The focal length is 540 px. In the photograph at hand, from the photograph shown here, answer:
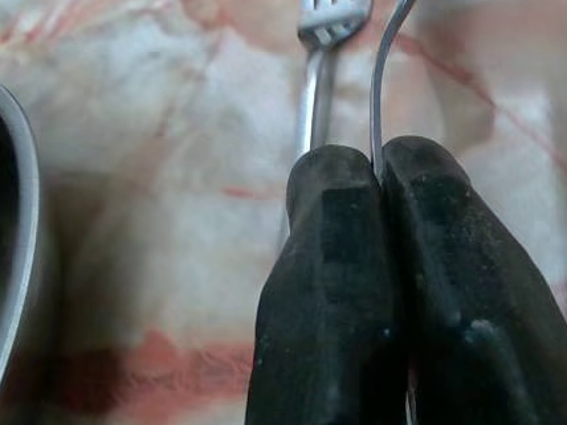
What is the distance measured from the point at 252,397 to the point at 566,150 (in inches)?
3.26

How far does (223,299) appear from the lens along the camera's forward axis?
0.431 ft

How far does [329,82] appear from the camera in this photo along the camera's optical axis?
148 millimetres

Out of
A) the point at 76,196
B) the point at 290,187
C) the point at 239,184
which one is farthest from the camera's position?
the point at 76,196

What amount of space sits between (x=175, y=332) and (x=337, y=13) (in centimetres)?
10.0

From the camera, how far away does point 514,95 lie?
0.117 m

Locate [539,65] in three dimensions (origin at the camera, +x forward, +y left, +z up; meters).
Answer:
(0.118, -0.060, 0.035)

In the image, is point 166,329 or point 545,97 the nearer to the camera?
point 545,97

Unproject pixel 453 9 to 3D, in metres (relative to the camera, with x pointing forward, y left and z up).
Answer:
(0.139, -0.047, 0.056)

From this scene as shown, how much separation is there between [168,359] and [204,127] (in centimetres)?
7.3

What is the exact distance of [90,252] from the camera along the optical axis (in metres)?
0.166

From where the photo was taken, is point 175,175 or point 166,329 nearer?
point 166,329

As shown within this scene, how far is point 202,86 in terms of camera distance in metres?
0.181

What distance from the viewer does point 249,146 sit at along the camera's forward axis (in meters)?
0.154

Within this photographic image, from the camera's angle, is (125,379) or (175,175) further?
(175,175)

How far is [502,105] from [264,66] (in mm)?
80

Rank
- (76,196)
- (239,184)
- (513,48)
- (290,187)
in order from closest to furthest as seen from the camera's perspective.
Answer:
(290,187) → (513,48) → (239,184) → (76,196)

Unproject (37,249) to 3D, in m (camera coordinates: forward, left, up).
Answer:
(0.125, 0.055, -0.008)

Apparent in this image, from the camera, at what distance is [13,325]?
4.47 inches

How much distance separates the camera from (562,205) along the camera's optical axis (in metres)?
0.100

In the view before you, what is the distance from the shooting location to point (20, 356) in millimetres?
114

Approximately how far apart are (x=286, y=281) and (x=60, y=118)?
0.608ft

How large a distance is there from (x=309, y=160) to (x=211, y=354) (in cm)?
5.3
